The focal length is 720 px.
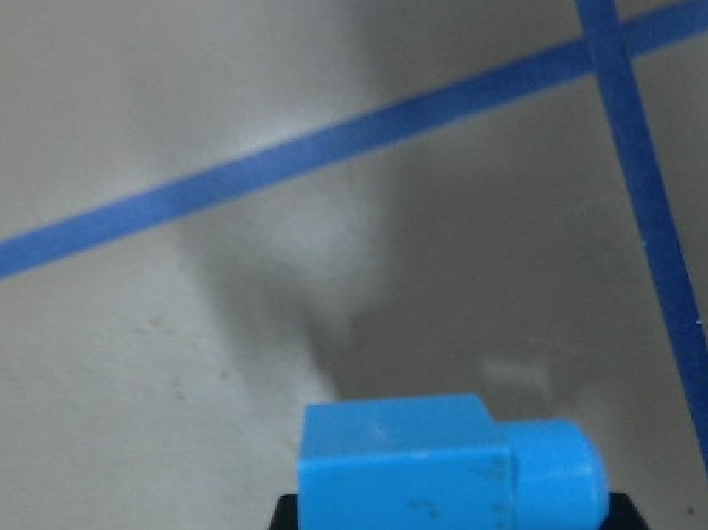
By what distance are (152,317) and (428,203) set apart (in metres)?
0.09

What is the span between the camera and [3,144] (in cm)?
20.5

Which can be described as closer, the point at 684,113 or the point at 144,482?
the point at 684,113

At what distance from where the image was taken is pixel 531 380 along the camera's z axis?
0.674ft

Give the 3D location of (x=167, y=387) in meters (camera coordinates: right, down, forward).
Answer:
(-0.054, 0.036, 0.213)

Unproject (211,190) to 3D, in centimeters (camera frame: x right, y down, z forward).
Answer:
(-4.0, -2.1, 20.3)

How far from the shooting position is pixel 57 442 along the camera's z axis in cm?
21.8

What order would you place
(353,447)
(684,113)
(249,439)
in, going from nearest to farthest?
(353,447)
(684,113)
(249,439)

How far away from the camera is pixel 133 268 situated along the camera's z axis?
0.682ft

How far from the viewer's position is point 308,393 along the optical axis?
0.691 ft

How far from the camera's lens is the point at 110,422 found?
21.6 centimetres

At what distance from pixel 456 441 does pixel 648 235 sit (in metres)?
0.10

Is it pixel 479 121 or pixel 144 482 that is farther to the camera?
pixel 144 482

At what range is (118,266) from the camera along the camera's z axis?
8.20 inches

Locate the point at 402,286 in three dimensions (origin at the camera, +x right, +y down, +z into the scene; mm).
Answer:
(14, 6, 204)

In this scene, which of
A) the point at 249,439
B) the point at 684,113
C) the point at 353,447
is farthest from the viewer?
the point at 249,439

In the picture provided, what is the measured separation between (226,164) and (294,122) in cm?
2.2

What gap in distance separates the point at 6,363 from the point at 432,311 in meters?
0.12

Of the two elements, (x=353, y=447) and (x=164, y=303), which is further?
(x=164, y=303)

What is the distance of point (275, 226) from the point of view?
0.667 ft

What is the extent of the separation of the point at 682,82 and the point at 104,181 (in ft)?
0.53

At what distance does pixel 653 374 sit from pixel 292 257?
0.359ft

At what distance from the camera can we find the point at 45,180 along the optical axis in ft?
0.68
